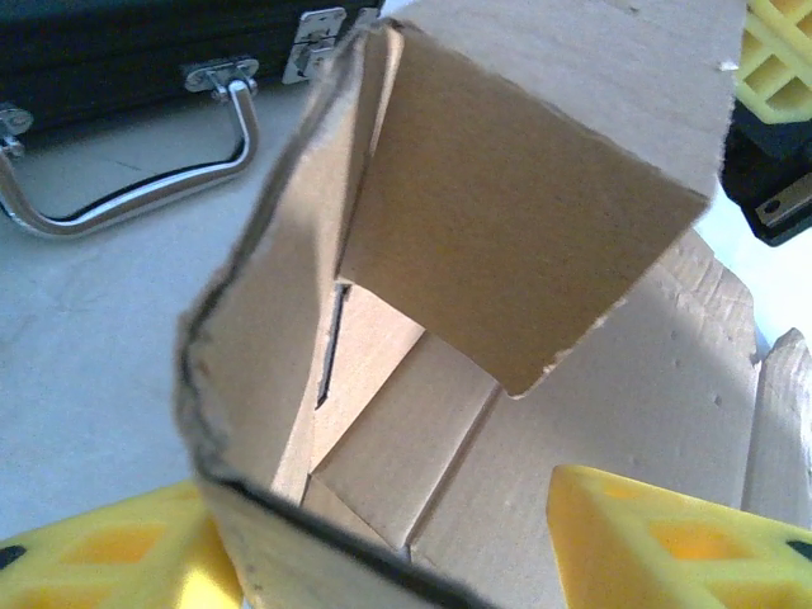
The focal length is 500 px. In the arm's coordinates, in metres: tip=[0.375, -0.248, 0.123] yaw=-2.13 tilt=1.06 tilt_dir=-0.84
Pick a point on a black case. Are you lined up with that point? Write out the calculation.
Black case: at (80, 60)
Where the gripper would land, going straight down: (271, 545)
Error right in the image ≈ -0.095 m
Error up in the image ≈ 0.140 m
Image right, in the arm's axes = (cos(yaw), sin(yaw)) = (cos(-2.13), sin(-2.13)) = (-0.531, -0.848)
Image up, in the arm's axes = (-sin(yaw), cos(yaw)) = (0.848, -0.531)
Move = error right × image right + error up × image up = -0.095 × (-0.531, -0.848) + 0.140 × (0.848, -0.531) = (0.169, 0.006) m
New position = tip + move = (0.375, -0.248) + (0.169, 0.006) = (0.544, -0.242) m
Length of the move = √(0.169² + 0.006²) = 0.169 m
Lined up (within 0.02 m)? 0.169 ≥ 0.02, so no
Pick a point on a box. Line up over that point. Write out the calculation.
Box: at (495, 161)
Where the gripper would land, going straight down: (271, 545)
Error right in the image ≈ -0.009 m, ignoring height (the point only appears right of the landing spot because of the viewpoint)
Error up in the image ≈ 0.036 m
Image right, in the arm's axes = (cos(yaw), sin(yaw)) = (cos(-2.13), sin(-2.13)) = (-0.531, -0.848)
Image up, in the arm's axes = (-sin(yaw), cos(yaw)) = (0.848, -0.531)
Move = error right × image right + error up × image up = -0.009 × (-0.531, -0.848) + 0.036 × (0.848, -0.531) = (0.035, -0.011) m
New position = tip + move = (0.375, -0.248) + (0.035, -0.011) = (0.410, -0.259) m
Length of the move = √(0.035² + (-0.011)²) = 0.037 m
Lined up before moving (within 0.02 m)? 0.037 ≥ 0.02, so no
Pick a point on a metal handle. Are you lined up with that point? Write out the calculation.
Metal handle: at (147, 196)
Where the gripper would land, going straight down: (271, 545)
Error right in the image ≈ -0.068 m
Error up in the image ≈ 0.122 m
Image right, in the arm's axes = (cos(yaw), sin(yaw)) = (cos(-2.13), sin(-2.13)) = (-0.531, -0.848)
Image up, in the arm's axes = (-sin(yaw), cos(yaw)) = (0.848, -0.531)
Move = error right × image right + error up × image up = -0.068 × (-0.531, -0.848) + 0.122 × (0.848, -0.531) = (0.140, -0.007) m
New position = tip + move = (0.375, -0.248) + (0.140, -0.007) = (0.515, -0.255) m
Length of the move = √(0.140² + (-0.007)²) = 0.140 m
Lined up (within 0.02 m)? 0.140 ≥ 0.02, so no
